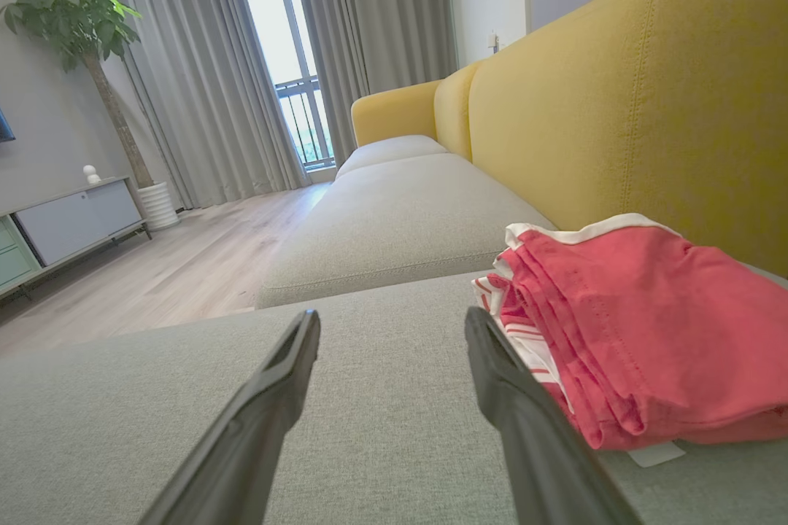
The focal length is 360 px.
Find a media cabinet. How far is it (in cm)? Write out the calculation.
Pixel: (28, 232)
Edge pixels: (2, 213), (33, 280)
Size in the image = sqrt((33 - 2)^2 + (280 - 213)^2) = 74 px
True size: about 36.1 cm
Depth = focal length * true size / size in the image = 360 * 36.1 / 74 = 175.6 cm
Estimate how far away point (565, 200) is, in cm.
62.8
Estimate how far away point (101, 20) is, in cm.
237.5
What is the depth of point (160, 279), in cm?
184.1
